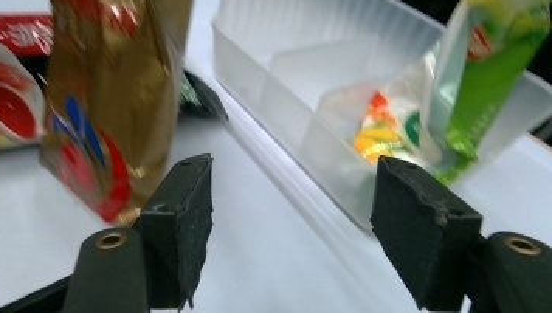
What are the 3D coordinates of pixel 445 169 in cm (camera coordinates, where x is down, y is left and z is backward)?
(0.8, -9.7, -19.8)

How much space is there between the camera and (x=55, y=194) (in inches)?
7.53

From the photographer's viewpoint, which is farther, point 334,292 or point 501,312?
point 334,292

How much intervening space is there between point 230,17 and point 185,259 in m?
0.26

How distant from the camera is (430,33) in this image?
281 mm

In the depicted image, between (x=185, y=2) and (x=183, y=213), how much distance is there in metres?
0.10

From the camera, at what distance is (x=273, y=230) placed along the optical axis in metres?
0.21

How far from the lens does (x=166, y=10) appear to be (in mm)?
133

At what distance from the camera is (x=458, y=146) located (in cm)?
18.4

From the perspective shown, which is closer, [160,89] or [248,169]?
[160,89]

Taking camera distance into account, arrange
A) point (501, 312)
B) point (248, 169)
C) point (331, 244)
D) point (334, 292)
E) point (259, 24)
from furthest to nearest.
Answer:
1. point (259, 24)
2. point (248, 169)
3. point (331, 244)
4. point (334, 292)
5. point (501, 312)

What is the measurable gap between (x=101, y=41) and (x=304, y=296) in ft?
0.52

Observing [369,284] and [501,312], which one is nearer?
[501,312]

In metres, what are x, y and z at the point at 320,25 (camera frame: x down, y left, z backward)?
(-0.139, -0.046, -0.358)

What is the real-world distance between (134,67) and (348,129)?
167mm

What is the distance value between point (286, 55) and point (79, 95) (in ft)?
0.47

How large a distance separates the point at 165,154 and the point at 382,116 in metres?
0.14

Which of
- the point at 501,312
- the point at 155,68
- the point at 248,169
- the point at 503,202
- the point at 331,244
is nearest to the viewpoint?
the point at 501,312

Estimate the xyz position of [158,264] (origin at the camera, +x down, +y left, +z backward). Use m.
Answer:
(0.023, 0.025, -0.071)

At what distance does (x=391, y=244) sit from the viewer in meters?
0.09

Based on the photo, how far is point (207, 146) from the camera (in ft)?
0.81

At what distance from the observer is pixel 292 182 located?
0.797ft

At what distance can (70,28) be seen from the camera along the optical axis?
0.451 ft
